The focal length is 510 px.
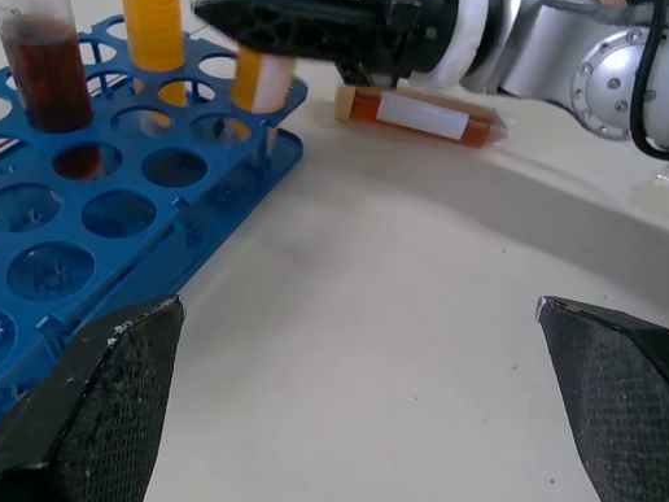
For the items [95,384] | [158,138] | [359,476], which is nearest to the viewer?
[95,384]

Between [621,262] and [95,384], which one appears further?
[621,262]

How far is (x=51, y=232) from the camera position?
0.615 feet

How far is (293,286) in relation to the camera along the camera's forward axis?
0.245 m

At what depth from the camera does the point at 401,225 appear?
0.289 m

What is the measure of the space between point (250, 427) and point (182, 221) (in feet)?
0.290

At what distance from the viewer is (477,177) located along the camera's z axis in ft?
1.096

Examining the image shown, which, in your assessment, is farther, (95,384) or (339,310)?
(339,310)

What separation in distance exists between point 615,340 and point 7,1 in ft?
0.730

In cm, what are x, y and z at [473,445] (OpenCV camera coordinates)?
(5.6, 7.8, 20.3)

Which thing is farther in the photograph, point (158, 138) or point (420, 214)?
point (420, 214)

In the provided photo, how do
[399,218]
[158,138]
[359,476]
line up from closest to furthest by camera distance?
[359,476], [158,138], [399,218]

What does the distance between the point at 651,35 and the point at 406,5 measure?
0.351ft

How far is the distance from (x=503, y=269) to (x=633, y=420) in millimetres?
212

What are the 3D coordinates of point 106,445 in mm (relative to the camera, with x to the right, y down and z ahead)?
(-30, 26, 64)

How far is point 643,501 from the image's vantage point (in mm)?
69

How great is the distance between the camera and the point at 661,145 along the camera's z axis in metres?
0.248

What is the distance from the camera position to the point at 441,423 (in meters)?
0.207

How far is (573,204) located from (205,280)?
0.235m

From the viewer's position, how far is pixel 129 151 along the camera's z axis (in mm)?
225

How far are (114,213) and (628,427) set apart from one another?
0.639 feet

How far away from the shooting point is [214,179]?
220 millimetres

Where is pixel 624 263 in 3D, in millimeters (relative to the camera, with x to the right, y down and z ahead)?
(166, 8, 297)
